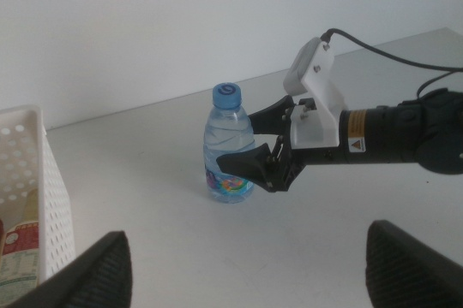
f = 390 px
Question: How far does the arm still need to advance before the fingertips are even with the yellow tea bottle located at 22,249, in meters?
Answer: I'd say 0.213 m.

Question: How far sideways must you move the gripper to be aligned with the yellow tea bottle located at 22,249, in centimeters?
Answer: 20.9 cm to the left, approximately.

